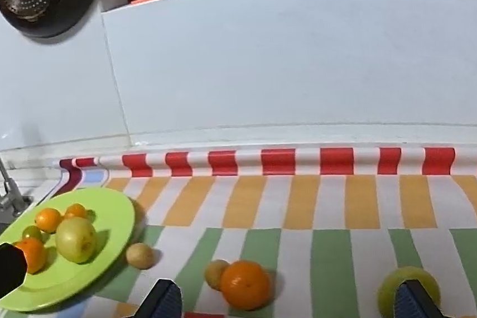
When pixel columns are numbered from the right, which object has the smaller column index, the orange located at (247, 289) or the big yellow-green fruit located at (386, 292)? the big yellow-green fruit
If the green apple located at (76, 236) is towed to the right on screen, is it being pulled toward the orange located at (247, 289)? yes
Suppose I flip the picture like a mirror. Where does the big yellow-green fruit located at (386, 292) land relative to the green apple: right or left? left
